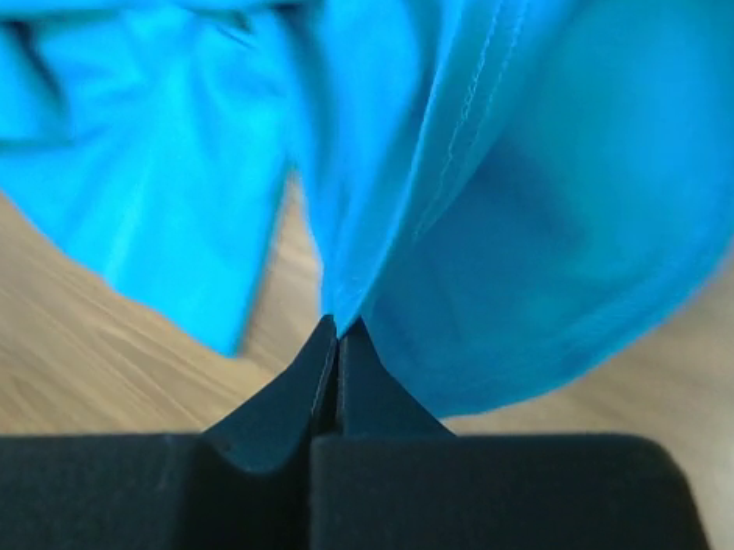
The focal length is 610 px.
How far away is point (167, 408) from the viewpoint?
1.066 ft

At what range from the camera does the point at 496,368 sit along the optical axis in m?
0.221

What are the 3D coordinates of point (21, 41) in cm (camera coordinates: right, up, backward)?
(-18.4, 12.4, -31.7)

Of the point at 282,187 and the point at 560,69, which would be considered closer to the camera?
the point at 560,69

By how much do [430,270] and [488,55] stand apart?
8.1 centimetres

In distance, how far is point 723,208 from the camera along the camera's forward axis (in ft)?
0.633

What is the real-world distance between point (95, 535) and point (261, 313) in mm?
259

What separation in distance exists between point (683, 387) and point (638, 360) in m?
0.016

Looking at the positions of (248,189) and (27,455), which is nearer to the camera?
(27,455)

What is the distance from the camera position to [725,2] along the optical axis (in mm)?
183

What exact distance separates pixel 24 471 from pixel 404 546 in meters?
0.021

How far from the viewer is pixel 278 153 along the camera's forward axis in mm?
267

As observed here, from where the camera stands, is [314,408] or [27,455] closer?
[27,455]

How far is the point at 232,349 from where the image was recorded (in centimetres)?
29.6

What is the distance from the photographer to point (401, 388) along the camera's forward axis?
10.0 centimetres

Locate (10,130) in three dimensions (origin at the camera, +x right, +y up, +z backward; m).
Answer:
(-0.189, 0.077, -0.318)

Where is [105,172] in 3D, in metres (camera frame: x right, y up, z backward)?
(-0.138, 0.054, -0.320)

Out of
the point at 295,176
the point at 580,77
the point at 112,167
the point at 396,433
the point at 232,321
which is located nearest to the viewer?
the point at 396,433

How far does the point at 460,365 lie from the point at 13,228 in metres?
0.295

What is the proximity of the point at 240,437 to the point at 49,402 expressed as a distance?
0.348 meters

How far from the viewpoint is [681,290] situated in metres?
0.201

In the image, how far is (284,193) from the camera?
0.272 meters

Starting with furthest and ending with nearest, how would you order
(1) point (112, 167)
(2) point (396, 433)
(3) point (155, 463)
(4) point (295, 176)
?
(1) point (112, 167) > (4) point (295, 176) > (2) point (396, 433) > (3) point (155, 463)
